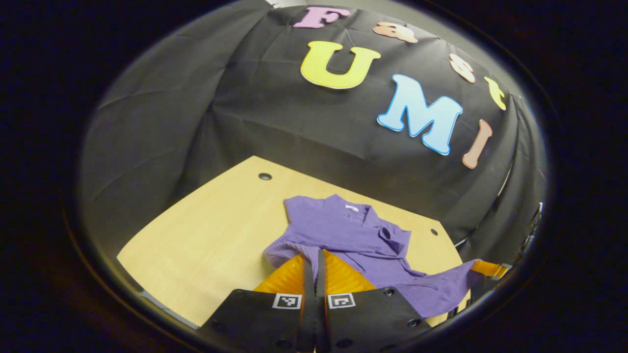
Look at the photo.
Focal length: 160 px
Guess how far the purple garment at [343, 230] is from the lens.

~45 centimeters

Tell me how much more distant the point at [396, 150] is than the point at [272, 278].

~54 centimeters

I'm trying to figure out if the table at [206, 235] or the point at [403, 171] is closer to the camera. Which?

the table at [206, 235]

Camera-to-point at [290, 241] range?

~37 centimeters

